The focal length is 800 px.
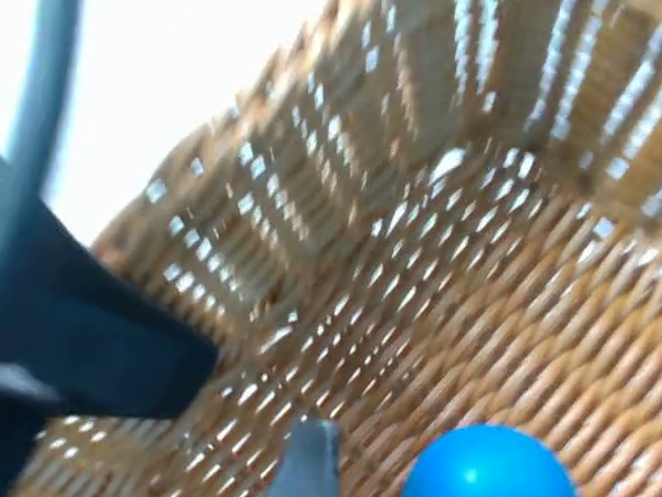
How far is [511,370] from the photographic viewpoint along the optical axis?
228 millimetres

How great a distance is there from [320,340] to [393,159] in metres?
0.058

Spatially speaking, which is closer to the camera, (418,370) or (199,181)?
(199,181)

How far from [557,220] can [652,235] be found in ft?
0.084

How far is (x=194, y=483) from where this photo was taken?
0.747ft

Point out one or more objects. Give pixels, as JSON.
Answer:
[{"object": "ball", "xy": [489, 491]}]

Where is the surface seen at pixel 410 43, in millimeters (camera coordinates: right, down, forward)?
(20, -51, 203)

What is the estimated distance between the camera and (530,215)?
0.793 feet

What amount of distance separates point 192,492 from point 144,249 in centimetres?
8.2

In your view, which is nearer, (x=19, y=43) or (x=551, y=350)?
(x=551, y=350)

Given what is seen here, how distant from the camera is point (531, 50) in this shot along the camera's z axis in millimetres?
211

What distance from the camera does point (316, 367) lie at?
0.770ft

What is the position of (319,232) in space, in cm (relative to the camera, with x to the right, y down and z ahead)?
(-0.3, -0.5, 23.2)

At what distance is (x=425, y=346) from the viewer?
0.767 feet

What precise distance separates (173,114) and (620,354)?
0.226 m

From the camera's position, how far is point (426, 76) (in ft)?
0.714

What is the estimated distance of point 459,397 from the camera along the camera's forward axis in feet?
0.747
